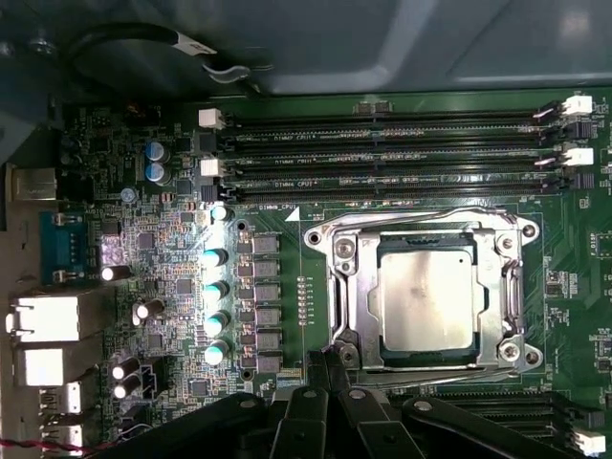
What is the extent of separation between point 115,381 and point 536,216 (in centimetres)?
20.0

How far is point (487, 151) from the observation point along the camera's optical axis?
16.4cm

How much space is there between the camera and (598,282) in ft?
0.54

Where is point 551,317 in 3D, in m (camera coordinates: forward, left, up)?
(0.166, -0.110, -0.036)

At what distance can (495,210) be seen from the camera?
0.16 metres

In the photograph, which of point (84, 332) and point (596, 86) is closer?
point (84, 332)

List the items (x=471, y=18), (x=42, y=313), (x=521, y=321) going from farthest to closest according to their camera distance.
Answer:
1. (x=521, y=321)
2. (x=42, y=313)
3. (x=471, y=18)

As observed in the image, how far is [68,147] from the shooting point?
164 mm

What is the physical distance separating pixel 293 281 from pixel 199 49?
0.10 metres

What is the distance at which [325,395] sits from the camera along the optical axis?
11.1cm

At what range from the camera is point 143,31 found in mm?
112

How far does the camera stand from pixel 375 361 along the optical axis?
161 millimetres

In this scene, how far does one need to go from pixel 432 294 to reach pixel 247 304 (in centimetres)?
8.0

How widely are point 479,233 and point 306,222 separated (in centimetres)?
7.4

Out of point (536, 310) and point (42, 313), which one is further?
point (536, 310)

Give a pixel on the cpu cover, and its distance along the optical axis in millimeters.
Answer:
(346,288), 163 millimeters

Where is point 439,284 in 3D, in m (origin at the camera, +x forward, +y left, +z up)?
(0.159, -0.057, -0.020)

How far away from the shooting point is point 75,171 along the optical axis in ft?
0.53
